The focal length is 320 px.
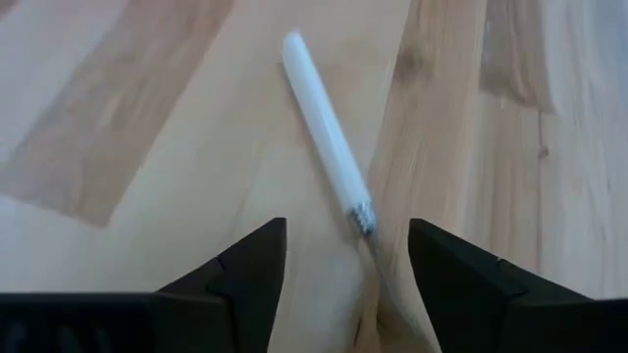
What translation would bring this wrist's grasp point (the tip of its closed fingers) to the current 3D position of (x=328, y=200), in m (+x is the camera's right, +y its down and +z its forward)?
(-0.007, -0.009, 0.021)

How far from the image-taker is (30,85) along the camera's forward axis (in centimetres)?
13.5

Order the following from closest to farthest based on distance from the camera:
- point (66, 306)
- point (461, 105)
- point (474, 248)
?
point (66, 306), point (474, 248), point (461, 105)

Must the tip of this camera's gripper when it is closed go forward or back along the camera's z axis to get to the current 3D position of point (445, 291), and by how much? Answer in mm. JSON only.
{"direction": "back", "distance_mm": 29}

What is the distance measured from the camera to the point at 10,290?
10.4 centimetres

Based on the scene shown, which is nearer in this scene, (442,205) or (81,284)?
(81,284)

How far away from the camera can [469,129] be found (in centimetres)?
15.3

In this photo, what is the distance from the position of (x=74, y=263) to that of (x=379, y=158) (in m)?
0.12

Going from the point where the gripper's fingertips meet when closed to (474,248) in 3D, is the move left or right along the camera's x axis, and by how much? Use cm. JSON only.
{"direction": "right", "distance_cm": 2.9}

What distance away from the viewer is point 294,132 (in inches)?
5.56

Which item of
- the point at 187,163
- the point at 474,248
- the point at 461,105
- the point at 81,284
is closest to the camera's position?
the point at 474,248

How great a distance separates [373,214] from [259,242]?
5.8 centimetres

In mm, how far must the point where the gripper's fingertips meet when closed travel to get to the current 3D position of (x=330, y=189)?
27

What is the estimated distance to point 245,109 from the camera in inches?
5.63

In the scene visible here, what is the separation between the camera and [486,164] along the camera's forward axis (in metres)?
0.15

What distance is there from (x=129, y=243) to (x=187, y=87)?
2.83 inches

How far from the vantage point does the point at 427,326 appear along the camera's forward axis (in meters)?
0.12

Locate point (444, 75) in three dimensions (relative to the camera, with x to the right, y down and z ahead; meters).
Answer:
(0.066, -0.053, 0.165)

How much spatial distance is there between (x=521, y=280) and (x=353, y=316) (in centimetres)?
6.4

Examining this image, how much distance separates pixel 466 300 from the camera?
7.2cm

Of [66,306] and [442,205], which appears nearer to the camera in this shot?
[66,306]

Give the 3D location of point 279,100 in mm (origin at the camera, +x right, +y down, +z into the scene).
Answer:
(-18, -36, 147)

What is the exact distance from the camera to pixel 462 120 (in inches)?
6.10

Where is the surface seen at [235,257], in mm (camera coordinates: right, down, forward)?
(-20, 19, 75)

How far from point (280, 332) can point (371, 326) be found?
0.03 m

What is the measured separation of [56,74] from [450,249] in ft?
0.57
